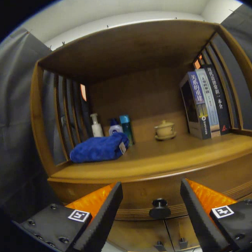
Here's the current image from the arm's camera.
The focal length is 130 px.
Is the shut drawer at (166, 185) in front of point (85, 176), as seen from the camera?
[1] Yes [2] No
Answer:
1
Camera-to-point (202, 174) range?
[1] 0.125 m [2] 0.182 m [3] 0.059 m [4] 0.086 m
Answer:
2
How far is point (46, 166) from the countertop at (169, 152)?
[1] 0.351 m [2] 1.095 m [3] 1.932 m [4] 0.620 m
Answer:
1
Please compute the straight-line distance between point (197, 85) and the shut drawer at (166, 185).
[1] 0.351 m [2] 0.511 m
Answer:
1
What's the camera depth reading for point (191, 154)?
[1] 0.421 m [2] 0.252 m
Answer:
2
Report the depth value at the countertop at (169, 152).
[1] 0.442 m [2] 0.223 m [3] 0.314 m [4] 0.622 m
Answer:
3
